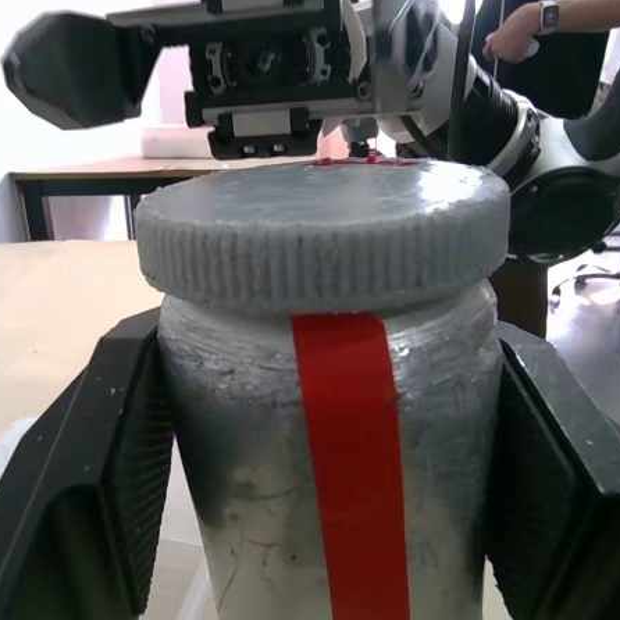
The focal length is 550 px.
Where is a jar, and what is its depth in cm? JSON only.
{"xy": [334, 480], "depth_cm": 6.5}
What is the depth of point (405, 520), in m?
0.069
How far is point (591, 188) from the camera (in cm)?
30.0
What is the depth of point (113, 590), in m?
0.067
